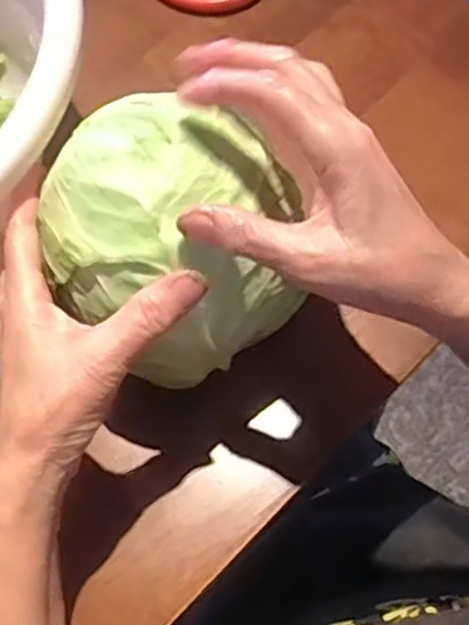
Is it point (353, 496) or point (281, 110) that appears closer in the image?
point (281, 110)

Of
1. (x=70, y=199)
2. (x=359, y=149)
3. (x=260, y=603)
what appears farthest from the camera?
(x=260, y=603)

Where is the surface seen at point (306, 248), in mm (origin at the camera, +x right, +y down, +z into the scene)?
(29, -26, 303)

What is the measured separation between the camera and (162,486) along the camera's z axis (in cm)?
40.0

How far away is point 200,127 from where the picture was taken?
33.5 cm

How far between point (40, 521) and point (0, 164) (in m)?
0.170

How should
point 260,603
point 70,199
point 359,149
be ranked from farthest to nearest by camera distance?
1. point 260,603
2. point 70,199
3. point 359,149

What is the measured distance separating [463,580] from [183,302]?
1.190ft

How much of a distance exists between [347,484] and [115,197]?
1.242ft

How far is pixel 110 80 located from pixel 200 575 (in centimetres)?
33.7

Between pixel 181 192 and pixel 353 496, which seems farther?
pixel 353 496

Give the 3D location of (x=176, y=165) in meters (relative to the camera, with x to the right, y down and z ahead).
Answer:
(-0.026, -0.065, 0.325)

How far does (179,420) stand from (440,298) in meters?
0.169

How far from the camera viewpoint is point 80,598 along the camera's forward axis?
36.4cm

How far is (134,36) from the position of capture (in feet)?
1.751

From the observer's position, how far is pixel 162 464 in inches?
15.85

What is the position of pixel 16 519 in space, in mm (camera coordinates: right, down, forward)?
(-91, 87, 299)

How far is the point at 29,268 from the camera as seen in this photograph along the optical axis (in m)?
0.336

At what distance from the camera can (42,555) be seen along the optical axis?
0.308 metres

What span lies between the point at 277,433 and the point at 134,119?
0.187m

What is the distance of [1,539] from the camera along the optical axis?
296 millimetres

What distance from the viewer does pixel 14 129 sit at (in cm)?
35.2

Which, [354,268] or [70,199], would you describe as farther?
[70,199]
